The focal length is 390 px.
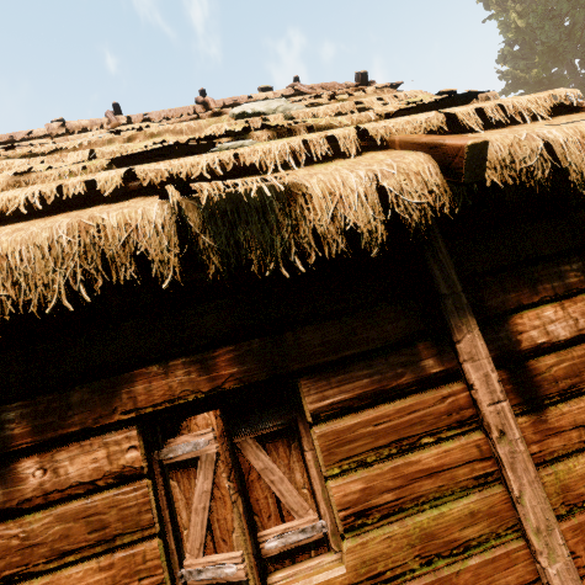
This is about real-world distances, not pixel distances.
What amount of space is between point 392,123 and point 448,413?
99.5 inches

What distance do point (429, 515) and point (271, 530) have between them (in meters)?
1.09

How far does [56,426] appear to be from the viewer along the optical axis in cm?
253

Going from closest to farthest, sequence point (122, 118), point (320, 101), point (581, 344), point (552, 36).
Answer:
point (581, 344) < point (320, 101) < point (122, 118) < point (552, 36)

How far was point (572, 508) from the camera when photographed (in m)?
2.86

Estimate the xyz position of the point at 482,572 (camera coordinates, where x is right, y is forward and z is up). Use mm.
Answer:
(1269, 2663, -1877)

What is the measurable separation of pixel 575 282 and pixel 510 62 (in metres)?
78.4

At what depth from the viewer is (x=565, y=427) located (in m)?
3.01

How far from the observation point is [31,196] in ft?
9.88

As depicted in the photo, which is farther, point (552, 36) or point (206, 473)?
point (552, 36)

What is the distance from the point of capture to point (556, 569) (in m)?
2.64

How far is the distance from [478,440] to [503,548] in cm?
71

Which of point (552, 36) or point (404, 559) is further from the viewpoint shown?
point (552, 36)

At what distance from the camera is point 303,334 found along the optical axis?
2920mm

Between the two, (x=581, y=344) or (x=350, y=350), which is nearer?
(x=350, y=350)

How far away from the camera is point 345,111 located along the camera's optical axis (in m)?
5.17

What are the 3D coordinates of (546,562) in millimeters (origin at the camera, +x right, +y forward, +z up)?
(1677, 2645, -1788)

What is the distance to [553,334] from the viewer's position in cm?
321

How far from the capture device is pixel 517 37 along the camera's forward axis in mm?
65152

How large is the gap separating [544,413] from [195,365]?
2637 mm

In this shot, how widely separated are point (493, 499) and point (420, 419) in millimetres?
722

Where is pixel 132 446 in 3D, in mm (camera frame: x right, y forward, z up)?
(-1074, 2587, -1031)

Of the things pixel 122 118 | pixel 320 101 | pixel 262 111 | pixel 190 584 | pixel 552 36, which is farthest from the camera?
pixel 552 36
